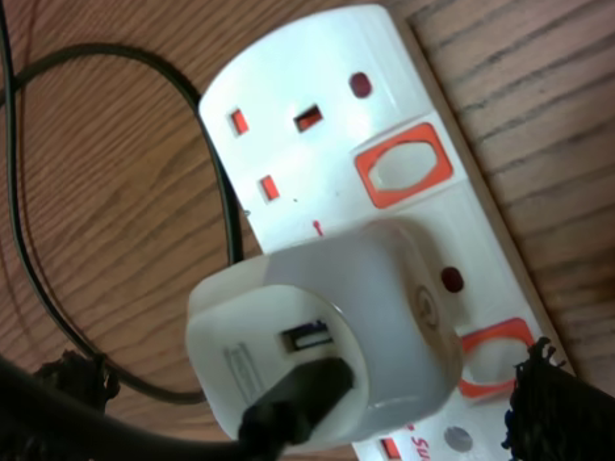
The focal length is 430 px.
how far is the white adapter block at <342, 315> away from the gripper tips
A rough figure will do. roughly 0.02 meters
